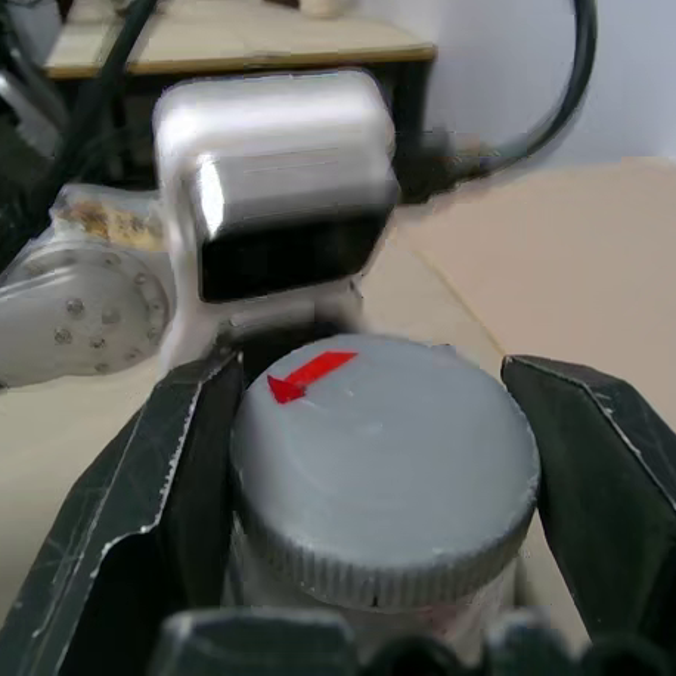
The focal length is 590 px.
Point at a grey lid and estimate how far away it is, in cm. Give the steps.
Position in the image: (388, 483)
Edges: (235, 472), (539, 472)
Apparent span = 539 − 235 = 304 px
Actual span ≈ 4.3 cm
Depth = focal length × actual span ÷ apparent span = 590 × 4.3 ÷ 304 = 8.3 cm
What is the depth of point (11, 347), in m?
0.194
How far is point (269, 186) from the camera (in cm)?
11.0
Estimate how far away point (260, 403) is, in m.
0.092
